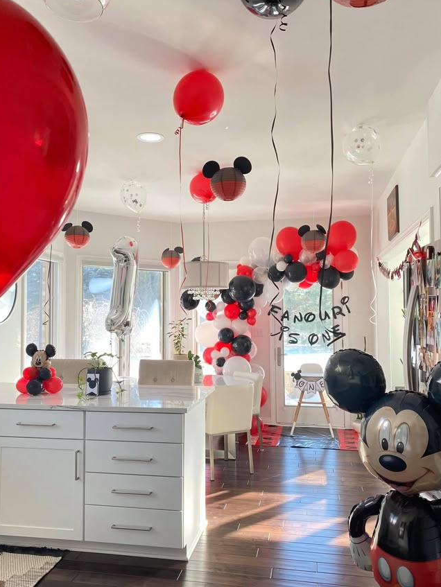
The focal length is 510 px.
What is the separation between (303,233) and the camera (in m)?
4.87

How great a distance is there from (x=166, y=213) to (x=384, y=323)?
280 centimetres

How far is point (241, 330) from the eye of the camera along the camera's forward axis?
18.7 feet

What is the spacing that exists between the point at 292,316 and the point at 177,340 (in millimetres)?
1574

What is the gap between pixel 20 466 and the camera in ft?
9.05

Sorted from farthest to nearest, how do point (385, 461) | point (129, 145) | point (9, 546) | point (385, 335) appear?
point (385, 335) → point (129, 145) → point (9, 546) → point (385, 461)

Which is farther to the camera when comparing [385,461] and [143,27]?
[143,27]

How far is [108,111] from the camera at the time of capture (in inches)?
124

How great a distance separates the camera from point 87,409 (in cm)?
273

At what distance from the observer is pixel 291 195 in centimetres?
527

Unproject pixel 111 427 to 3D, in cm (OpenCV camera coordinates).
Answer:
(-59, 72, 270)

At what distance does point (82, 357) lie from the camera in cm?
604

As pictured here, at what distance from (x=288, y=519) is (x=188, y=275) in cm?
209

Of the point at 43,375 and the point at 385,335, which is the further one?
the point at 385,335

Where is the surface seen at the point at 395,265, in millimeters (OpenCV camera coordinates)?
(1777, -288, 5194)

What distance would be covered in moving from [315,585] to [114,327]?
1730 millimetres

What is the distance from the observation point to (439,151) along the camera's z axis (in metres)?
2.71

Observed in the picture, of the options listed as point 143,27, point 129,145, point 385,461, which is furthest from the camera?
point 129,145

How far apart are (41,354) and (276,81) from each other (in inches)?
85.9

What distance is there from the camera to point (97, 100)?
3006mm

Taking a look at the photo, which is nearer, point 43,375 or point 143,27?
point 143,27

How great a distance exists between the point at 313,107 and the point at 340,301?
357cm

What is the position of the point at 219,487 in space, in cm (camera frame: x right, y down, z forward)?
(-1, 150, 388)
